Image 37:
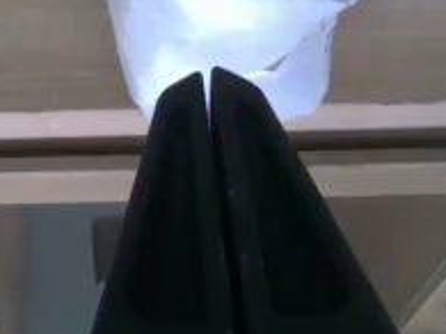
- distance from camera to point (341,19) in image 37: 552 mm
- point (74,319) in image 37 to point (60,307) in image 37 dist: 29 mm
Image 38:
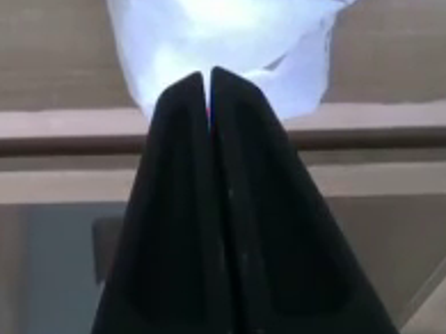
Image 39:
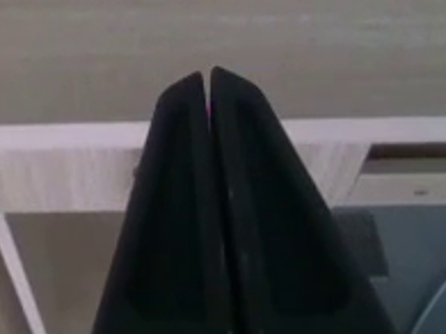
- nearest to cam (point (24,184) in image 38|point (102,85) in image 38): point (102,85) in image 38
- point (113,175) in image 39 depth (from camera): 554 mm
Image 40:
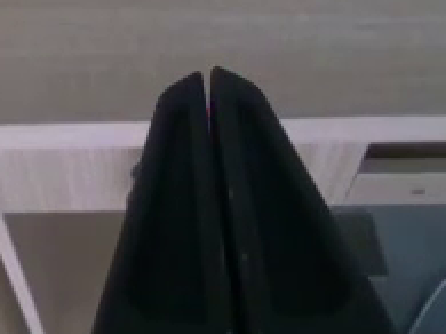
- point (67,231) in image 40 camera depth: 1097 mm
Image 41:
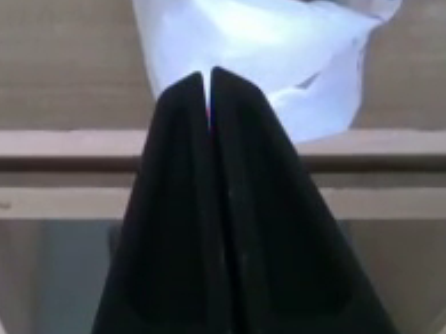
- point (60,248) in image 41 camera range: 1240 mm
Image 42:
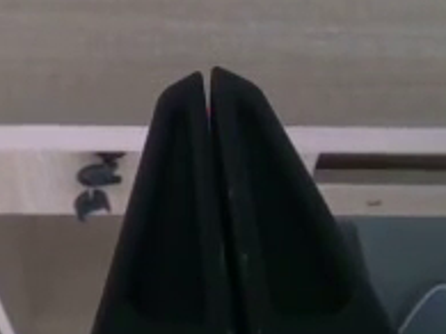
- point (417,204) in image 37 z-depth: 915 mm
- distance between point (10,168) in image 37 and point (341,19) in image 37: 272 mm
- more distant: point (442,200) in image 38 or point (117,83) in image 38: point (442,200) in image 38
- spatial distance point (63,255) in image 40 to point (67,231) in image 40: 34 mm
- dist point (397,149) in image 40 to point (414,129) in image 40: 98 mm
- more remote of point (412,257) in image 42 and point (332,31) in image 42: point (412,257) in image 42
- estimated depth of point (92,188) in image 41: 574 mm
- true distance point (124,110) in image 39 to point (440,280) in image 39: 920 mm
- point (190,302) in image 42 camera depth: 77 mm
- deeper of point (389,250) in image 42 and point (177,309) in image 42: point (389,250) in image 42
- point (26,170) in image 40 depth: 549 mm
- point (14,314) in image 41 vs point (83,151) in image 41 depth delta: 501 mm
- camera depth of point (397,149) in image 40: 608 mm
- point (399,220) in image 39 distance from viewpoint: 1312 mm
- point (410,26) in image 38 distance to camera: 558 mm
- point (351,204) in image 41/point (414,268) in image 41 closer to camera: point (351,204) in image 41
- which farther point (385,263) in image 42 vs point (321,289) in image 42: point (385,263) in image 42
